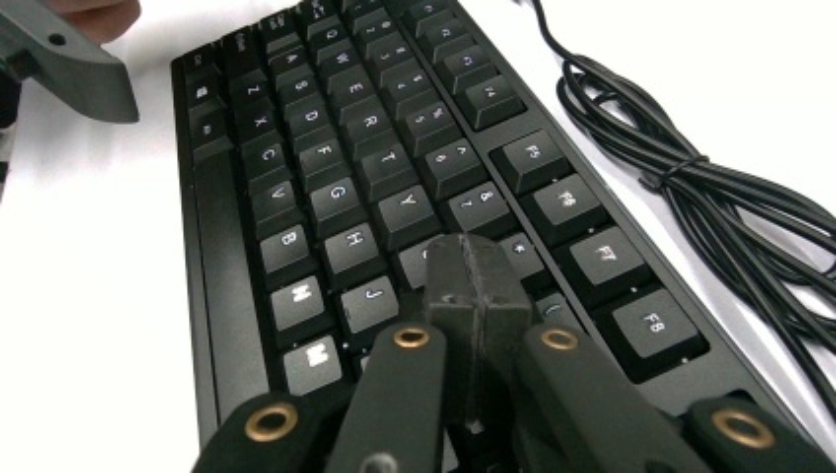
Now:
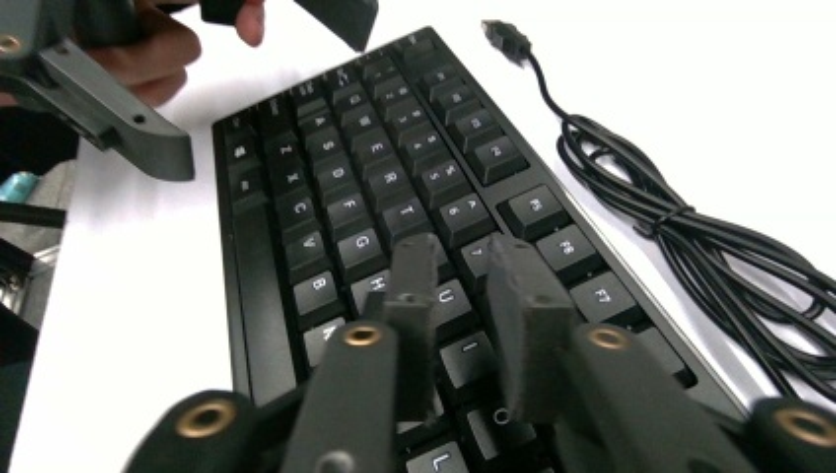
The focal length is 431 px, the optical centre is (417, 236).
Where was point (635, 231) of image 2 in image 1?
[641, 184]
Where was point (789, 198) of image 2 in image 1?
[811, 148]
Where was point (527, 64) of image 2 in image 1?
[526, 1]
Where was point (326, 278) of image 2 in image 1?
[296, 233]
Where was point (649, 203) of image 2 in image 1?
[658, 152]
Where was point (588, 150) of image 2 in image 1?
[591, 94]
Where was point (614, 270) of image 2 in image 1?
[619, 225]
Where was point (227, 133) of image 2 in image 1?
[187, 71]
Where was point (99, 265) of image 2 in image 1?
[47, 218]
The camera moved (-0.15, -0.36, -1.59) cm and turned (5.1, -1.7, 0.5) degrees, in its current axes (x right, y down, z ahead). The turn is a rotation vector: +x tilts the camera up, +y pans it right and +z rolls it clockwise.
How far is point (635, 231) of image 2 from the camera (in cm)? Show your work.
Same point in image 1: (641, 184)
Lens distortion: small
With the camera's turn undone = (641, 184) rotated by (-5.1, 1.7, -0.5) degrees = (656, 220)
Parallax in x = 656 − 635 = 21 px
Pixels from centre = 656 − 417 = 239 px
Depth = (focal length × move right − pixels from centre × move ahead) ÷ parallax = (431 × (-0.15) − 239 × (-1.59)) ÷ 21 = (-64.65 − (-380.01)) ÷ 21 = 315.36 ÷ 21 = 15.0 cm
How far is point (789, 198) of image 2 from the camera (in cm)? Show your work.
Same point in image 1: (811, 148)
Lens distortion: small
With the camera's turn undone = (811, 148) rotated by (-5.1, 1.7, -0.5) degrees = (828, 182)
Parallax in x = 828 − 789 = 39 px
Pixels from centre = 828 − 417 = 411 px
Depth = (focal length × move right − pixels from centre × move ahead) ÷ parallax = (431 × (-0.15) − 411 × (-1.59)) ÷ 39 = (-64.65 − (-653.49)) ÷ 39 = 588.84 ÷ 39 = 15.1 cm
